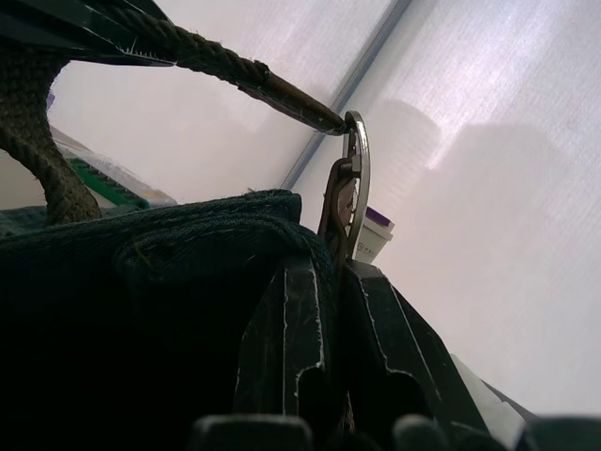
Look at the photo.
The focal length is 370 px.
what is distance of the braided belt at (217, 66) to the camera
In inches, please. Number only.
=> 4.7
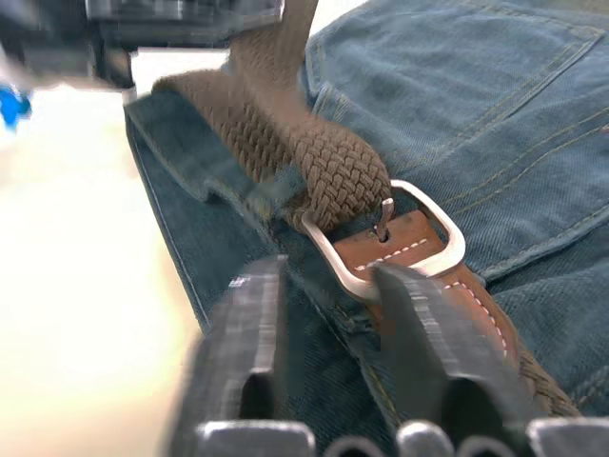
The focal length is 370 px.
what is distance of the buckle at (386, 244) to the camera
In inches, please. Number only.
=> 4.4
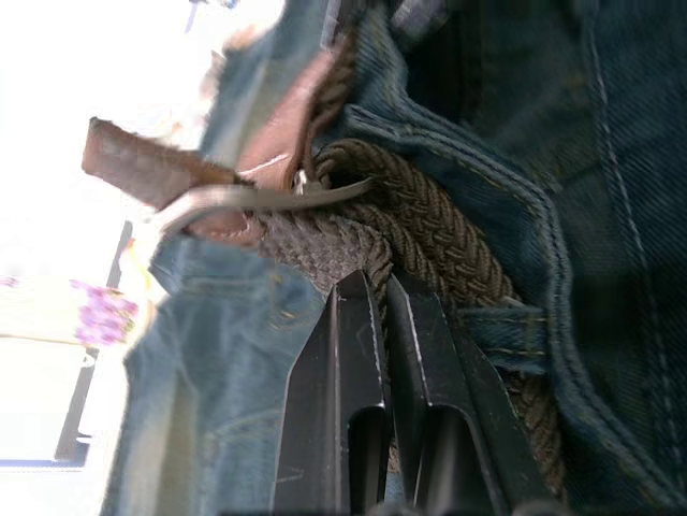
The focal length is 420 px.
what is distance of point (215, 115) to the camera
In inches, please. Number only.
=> 18.6
